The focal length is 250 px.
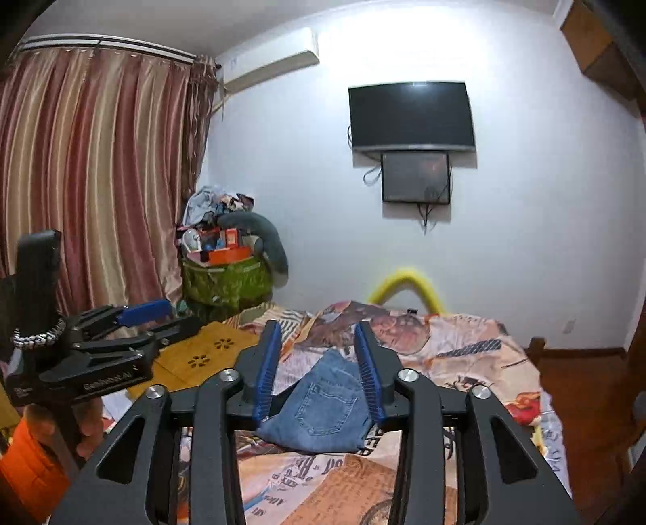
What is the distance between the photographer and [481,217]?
1188 mm

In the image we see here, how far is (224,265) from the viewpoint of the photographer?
152.0cm

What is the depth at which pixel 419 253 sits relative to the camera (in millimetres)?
1418

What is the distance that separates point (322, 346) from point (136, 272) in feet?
4.617

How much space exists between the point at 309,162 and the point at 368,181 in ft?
1.412

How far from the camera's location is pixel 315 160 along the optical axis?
1.580 m

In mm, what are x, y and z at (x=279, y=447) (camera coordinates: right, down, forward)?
(-77, 384, 429)

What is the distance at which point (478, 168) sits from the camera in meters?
1.127

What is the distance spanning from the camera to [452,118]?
106.2 cm

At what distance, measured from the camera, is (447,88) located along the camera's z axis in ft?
3.323

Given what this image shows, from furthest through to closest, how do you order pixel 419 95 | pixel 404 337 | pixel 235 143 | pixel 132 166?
1. pixel 235 143
2. pixel 132 166
3. pixel 419 95
4. pixel 404 337

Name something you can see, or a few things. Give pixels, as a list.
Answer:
- orange sleeve [28, 465]

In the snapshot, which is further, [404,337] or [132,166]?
[132,166]

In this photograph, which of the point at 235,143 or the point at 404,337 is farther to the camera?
the point at 235,143

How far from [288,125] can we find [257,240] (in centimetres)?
86.9

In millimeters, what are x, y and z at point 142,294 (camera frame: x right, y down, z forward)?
(-1189, 183, 1410)

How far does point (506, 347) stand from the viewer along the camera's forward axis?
20.27 inches

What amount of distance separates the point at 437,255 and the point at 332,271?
71.2 centimetres
